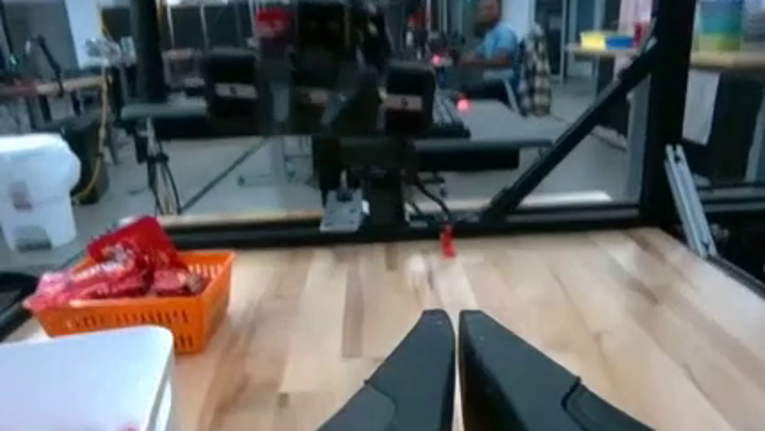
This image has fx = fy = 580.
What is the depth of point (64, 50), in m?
4.352
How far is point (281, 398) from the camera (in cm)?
43.3
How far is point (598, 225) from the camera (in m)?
0.763
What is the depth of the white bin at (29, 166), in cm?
337.2
